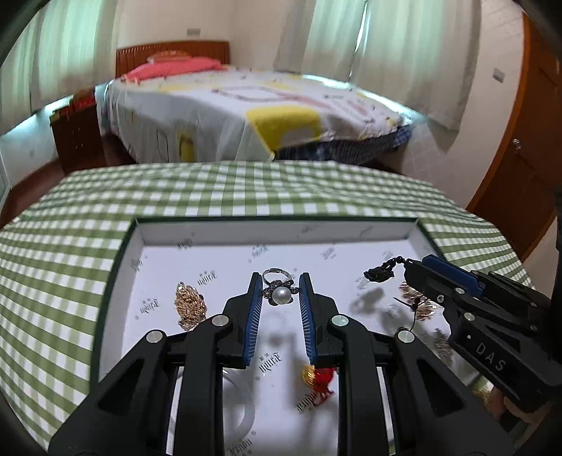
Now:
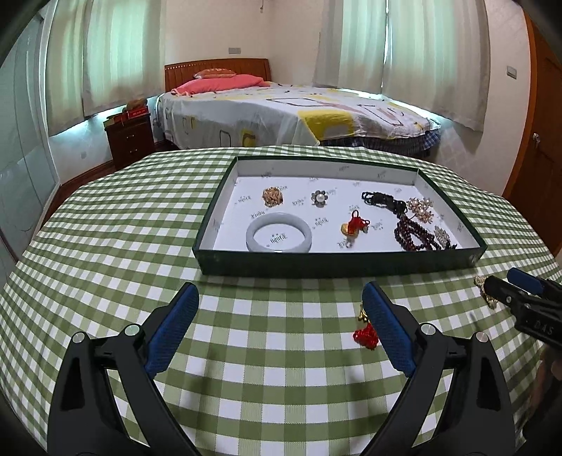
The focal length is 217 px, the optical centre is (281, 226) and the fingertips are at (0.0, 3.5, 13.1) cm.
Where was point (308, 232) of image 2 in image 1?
[247, 397]
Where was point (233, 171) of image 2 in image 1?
[133, 244]
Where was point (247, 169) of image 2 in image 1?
[155, 235]
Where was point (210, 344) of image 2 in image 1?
out of view
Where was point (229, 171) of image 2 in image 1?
[123, 249]
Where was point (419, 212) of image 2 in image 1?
[418, 306]
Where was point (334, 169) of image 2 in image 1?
[294, 231]
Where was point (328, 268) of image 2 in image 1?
out of view
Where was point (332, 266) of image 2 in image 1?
out of view
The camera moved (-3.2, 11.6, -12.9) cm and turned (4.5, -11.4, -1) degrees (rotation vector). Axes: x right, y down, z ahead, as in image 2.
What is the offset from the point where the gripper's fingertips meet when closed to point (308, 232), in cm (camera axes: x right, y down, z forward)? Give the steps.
Match in image 1: (247, 397)
Lens distortion: too large to triangulate
Depth: about 23.1 cm
Right of the camera = (x - centre x) * depth / focal length = (308 - 281) * 23.1 / 217 = 2.9 cm
Down from the camera = (y - centre y) * depth / focal length = (232 - 226) * 23.1 / 217 = 0.6 cm
Offset = (right, down, depth) - fingertips = (2.9, 0.6, 23.1) - (0.0, 3.5, 13.1) = (2.9, -2.9, 10.0) cm
Between the fingers? no
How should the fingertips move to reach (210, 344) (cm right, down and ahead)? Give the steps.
Match in image 1: out of view, so can't triangulate
Depth: about 14.0 cm
Right of the camera: about -5.3 cm
Down from the camera: about 8.9 cm
Offset = (right, down, depth) - fingertips = (-5.3, 8.9, 14.0) - (0.0, 3.5, 13.1) = (-5.3, 5.4, 0.9) cm
Between the fingers? no
